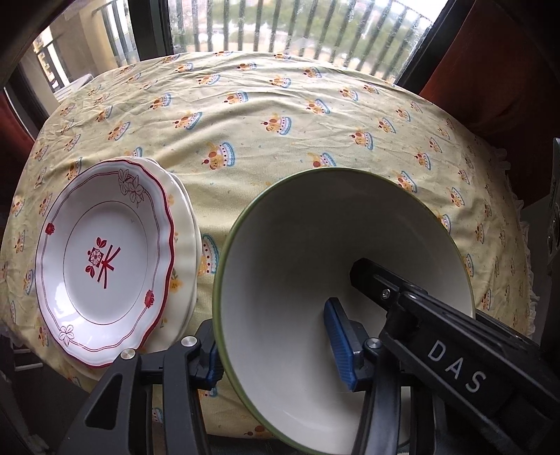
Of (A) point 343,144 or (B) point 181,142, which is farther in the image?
(A) point 343,144

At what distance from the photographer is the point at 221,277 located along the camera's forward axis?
0.075 m

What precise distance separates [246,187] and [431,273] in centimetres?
17.7

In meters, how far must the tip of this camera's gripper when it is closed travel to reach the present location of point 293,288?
0.021

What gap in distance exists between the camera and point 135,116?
0.218 m

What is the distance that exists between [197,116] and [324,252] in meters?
0.239

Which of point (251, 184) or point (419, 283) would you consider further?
point (251, 184)

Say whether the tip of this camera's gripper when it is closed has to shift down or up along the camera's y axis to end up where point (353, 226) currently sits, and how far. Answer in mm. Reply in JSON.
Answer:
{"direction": "up", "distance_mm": 45}

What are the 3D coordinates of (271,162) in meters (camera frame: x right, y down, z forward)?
(-0.011, -0.089, 0.221)

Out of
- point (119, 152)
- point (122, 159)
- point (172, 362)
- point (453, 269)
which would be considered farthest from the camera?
point (119, 152)

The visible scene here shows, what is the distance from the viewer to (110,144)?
200 millimetres

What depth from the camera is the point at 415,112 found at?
31.5 centimetres

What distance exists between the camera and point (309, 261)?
119 mm

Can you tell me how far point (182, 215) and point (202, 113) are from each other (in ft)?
0.563

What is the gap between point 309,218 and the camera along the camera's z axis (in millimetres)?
110

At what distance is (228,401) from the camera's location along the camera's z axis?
14.9 cm

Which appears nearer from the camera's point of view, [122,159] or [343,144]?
[122,159]

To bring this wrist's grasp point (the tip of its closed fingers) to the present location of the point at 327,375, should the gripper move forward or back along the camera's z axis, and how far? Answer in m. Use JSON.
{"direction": "back", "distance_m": 0.034}

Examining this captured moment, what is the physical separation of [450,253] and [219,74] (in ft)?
1.269

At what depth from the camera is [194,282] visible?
0.140 metres

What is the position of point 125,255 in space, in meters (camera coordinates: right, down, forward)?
(-0.132, 0.009, 0.147)

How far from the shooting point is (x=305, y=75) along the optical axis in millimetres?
288

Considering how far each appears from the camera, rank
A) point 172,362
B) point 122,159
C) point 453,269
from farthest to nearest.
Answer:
point 122,159, point 453,269, point 172,362

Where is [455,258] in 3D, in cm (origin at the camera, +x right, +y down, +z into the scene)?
(9.8, 0.7, 9.3)

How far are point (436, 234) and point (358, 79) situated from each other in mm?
388

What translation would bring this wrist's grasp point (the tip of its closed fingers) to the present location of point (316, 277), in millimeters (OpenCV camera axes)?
(20, -16, -9)

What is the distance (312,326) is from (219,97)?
0.304 meters
